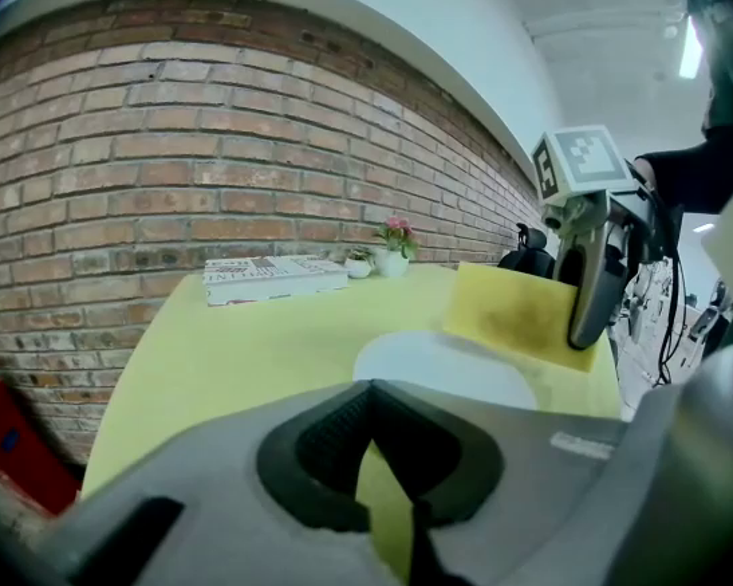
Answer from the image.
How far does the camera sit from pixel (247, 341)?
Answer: 18.9 cm.
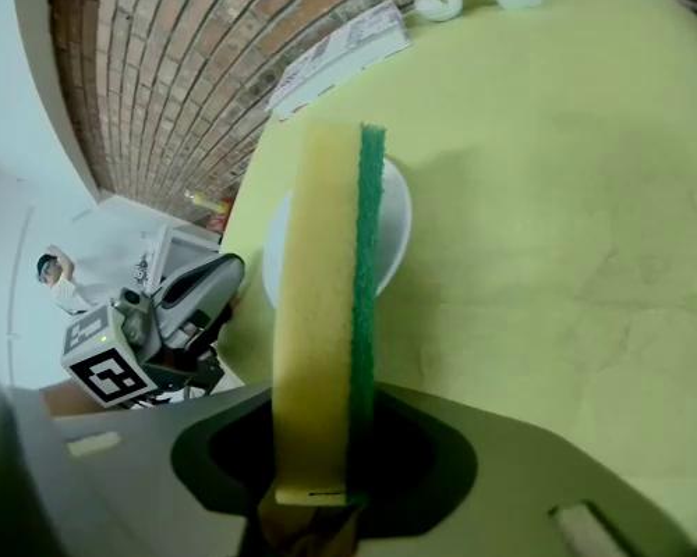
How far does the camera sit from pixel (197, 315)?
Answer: 16.3 cm.
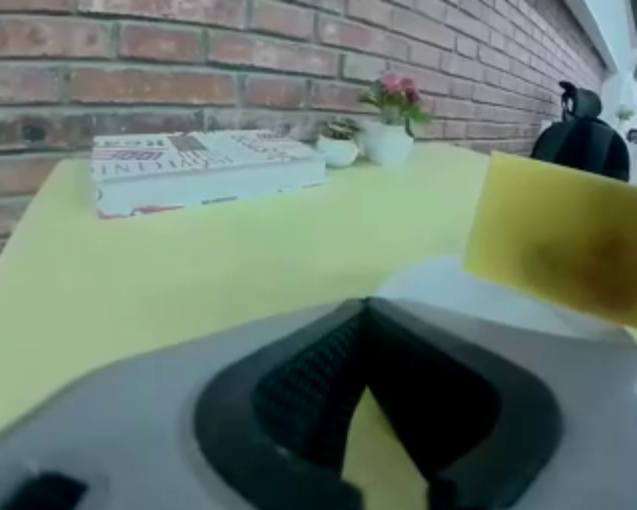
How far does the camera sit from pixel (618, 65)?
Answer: 139.1 cm.
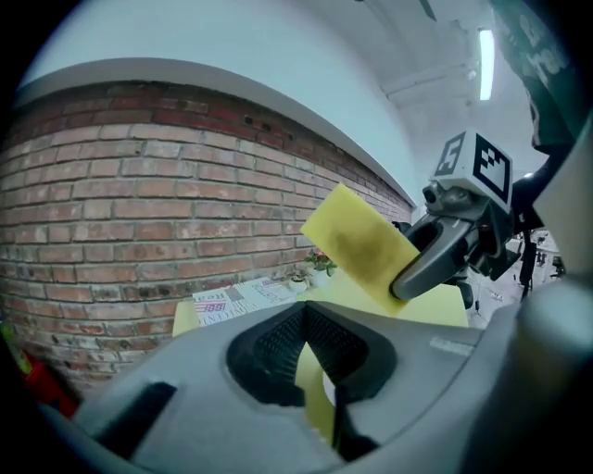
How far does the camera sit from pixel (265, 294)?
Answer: 36.8 cm.
